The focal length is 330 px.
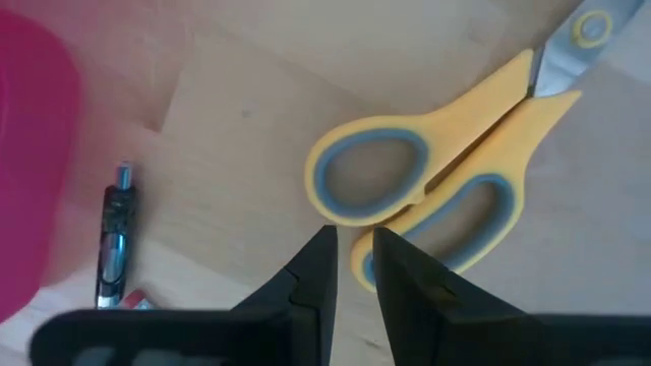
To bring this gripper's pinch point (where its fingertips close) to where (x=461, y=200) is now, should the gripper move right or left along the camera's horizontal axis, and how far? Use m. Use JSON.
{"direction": "right", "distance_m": 0.043}

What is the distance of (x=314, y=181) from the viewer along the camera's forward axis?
128mm

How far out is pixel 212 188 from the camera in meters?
0.139

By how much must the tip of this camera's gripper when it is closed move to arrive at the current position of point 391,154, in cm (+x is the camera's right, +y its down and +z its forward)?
(1.5, -3.0, 1.8)

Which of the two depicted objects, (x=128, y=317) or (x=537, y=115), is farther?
(x=537, y=115)

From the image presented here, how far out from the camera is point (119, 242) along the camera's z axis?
0.135 m

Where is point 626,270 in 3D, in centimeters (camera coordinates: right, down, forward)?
(12.1, 3.5, 13.2)

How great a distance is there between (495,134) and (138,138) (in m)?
0.139

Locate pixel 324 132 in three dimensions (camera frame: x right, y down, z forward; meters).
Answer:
(0.000, -0.020, 0.128)

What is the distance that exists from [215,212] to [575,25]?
0.150 meters

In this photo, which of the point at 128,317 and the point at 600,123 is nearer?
the point at 128,317

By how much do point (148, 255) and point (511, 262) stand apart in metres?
0.160

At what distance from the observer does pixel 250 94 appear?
126 millimetres

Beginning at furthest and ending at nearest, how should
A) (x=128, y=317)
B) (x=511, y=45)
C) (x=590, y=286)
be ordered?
1. (x=590, y=286)
2. (x=511, y=45)
3. (x=128, y=317)

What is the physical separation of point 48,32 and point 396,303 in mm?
158

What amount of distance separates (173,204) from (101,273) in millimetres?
41

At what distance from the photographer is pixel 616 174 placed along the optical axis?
0.398 ft

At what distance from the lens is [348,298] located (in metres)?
0.148

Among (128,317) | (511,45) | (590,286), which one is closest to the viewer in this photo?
(128,317)

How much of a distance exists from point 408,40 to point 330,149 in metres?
0.048

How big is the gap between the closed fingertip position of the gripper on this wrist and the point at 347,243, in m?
0.032

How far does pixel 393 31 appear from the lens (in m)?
0.115

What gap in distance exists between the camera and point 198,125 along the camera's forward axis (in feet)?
0.431

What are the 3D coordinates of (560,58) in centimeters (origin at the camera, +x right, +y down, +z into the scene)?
(8.0, -4.3, 11.1)

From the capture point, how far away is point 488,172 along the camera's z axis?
0.394ft

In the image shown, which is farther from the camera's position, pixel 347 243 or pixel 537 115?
pixel 347 243

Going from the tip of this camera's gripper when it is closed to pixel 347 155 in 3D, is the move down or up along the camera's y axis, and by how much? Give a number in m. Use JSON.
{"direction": "up", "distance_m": 0.030}
